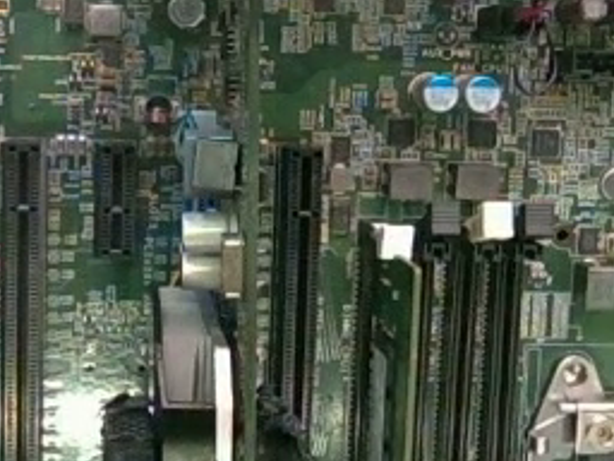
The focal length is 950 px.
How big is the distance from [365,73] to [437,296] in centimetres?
5.4

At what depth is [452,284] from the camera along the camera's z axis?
0.226 meters

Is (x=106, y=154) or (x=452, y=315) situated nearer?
(x=106, y=154)

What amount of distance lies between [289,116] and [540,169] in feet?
0.195

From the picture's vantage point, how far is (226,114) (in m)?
0.208

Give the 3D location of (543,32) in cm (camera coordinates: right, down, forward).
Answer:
(5.2, -4.5, 22.0)

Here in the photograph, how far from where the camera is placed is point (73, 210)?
20.8 cm

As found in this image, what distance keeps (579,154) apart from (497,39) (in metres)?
0.033

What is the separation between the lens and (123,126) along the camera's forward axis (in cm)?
20.8

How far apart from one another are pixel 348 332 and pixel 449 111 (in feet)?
0.182

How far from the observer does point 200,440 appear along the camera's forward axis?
0.138m

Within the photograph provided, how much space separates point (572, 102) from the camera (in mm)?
226

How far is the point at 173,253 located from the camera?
0.705ft

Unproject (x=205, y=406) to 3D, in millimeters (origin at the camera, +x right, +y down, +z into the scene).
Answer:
(-15, 25, 139)

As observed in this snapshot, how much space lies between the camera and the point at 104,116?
206 mm

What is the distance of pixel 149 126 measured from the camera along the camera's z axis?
209 mm

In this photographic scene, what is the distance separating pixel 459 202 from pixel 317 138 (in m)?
0.034

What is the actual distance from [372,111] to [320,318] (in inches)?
1.92

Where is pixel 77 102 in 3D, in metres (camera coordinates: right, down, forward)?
(-0.051, -0.028, 0.205)
